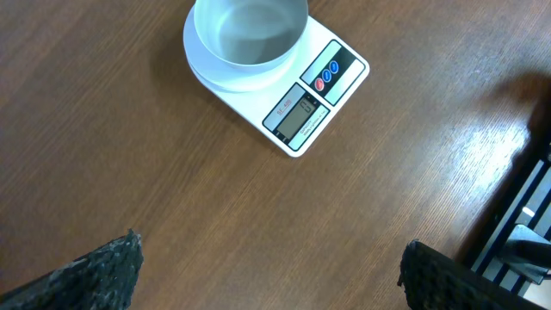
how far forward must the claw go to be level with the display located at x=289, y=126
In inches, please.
9.8in
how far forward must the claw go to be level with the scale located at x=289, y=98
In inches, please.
10.5in
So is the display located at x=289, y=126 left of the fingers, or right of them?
right
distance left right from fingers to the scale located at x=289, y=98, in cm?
right: 1.7cm
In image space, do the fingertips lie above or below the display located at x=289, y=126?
below
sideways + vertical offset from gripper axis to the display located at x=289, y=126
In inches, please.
right: 0.7in; down: 1.8in
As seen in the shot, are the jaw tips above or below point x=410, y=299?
above
